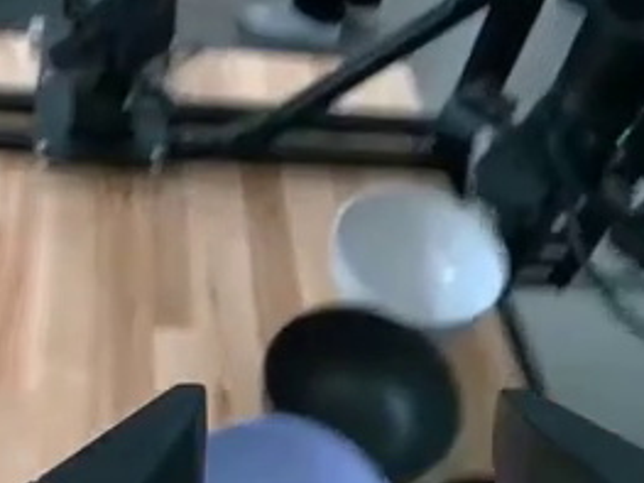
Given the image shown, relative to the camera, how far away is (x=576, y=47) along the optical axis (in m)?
0.547

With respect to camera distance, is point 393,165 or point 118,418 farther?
point 393,165

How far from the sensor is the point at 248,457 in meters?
0.486

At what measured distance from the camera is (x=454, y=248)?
72.3 cm

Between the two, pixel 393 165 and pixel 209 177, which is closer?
pixel 209 177

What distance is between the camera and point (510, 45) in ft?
2.535

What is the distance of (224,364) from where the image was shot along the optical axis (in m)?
0.654

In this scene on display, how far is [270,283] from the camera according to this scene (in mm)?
728

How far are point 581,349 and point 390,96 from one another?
1252mm

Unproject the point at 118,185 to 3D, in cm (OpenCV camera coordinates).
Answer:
(-19.8, -5.4, 76.8)

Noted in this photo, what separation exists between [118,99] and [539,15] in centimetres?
40.2

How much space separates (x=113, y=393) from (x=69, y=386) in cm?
3.4

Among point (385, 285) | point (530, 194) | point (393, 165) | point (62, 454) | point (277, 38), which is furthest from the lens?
point (277, 38)

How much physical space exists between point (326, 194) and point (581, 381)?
4.271 ft

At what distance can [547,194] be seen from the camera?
2.003ft

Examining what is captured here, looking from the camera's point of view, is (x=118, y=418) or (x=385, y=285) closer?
(x=118, y=418)

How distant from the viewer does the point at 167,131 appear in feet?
2.629

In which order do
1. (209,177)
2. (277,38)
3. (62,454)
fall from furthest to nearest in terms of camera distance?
(277,38) → (209,177) → (62,454)

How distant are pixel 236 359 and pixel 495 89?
376 millimetres

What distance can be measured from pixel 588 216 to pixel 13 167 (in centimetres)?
51.9

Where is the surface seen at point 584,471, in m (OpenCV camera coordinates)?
(0.026, 0.023, 0.079)

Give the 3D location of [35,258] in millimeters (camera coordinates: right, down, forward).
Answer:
(-251, 15, 683)

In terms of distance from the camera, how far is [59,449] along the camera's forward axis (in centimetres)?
56.9
